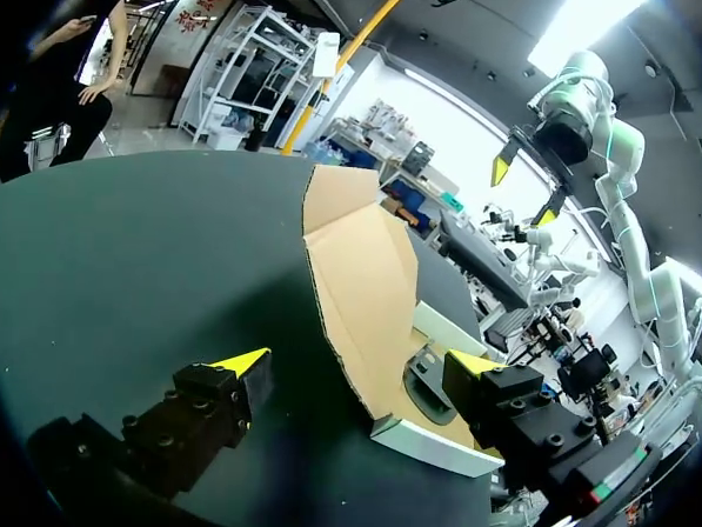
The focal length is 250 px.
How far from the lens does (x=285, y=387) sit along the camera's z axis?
0.17 meters

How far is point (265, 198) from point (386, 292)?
286 millimetres

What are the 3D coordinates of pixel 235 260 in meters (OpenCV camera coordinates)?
(-0.123, -0.003, 0.244)

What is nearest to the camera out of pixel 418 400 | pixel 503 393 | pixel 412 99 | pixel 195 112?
pixel 503 393

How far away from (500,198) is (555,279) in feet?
9.43

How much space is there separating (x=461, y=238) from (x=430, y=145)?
12.022ft

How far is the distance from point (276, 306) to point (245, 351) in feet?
0.21

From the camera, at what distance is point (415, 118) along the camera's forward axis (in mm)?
4205

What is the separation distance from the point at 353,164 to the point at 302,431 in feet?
15.50

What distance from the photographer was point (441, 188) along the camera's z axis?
14.460 feet

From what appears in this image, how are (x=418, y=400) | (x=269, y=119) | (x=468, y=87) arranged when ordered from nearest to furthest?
(x=418, y=400) → (x=269, y=119) → (x=468, y=87)

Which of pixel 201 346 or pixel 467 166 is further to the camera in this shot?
pixel 467 166

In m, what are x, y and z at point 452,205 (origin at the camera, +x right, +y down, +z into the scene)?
(1.805, -1.049, 4.109)

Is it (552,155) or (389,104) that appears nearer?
(552,155)

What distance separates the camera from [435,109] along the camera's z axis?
4020mm

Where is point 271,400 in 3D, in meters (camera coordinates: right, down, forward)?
(-0.058, 0.099, 0.153)

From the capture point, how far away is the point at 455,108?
3875 millimetres

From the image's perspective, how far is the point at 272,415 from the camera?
144 mm

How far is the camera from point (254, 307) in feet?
0.70

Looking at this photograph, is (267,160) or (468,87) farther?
(468,87)

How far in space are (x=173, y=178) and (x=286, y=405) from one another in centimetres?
34.0

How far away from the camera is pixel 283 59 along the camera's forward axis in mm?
2688

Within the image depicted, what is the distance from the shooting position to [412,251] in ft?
1.07
